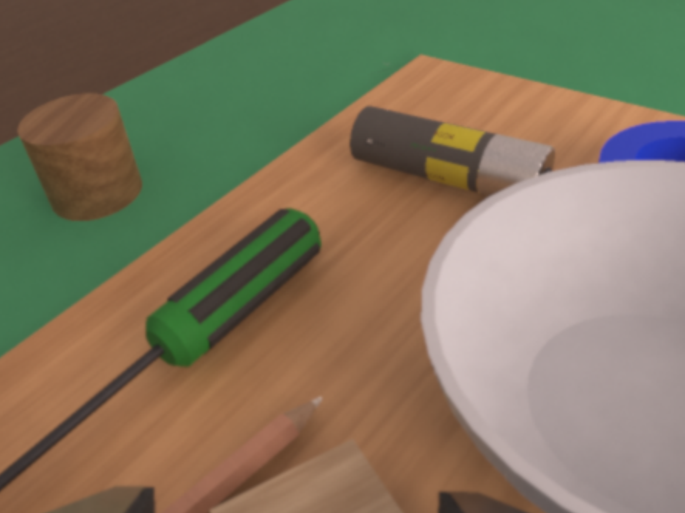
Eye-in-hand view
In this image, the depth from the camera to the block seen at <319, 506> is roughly 0.143 metres.
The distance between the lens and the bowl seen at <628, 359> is 0.178 metres.
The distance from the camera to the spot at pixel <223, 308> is 0.187 metres.
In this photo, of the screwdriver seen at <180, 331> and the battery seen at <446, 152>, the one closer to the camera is the screwdriver.
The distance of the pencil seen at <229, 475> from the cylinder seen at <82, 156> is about 0.136 metres.
